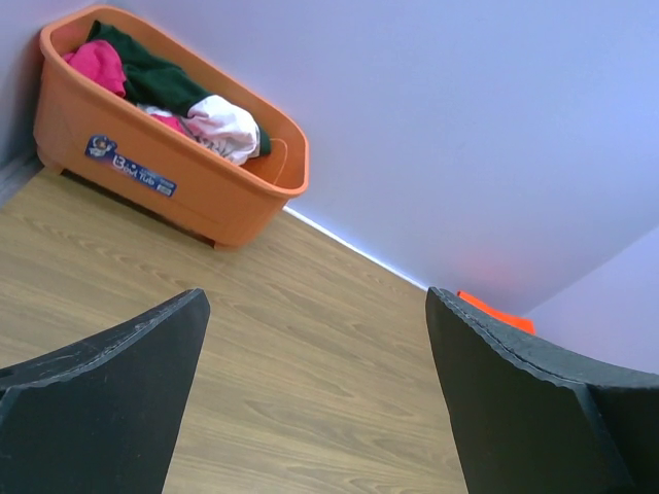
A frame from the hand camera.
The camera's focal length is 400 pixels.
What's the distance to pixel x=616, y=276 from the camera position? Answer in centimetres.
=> Roughly 96.5 cm from the viewpoint.
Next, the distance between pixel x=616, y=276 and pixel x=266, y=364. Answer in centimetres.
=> About 88.0 cm apart.
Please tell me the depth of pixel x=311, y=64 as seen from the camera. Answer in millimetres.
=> It's 708 mm away.
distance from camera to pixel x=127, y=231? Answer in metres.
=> I'd estimate 0.571 m.
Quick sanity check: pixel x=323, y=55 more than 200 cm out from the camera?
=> no
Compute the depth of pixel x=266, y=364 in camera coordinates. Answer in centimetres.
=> Somewhere near 57.2 cm.
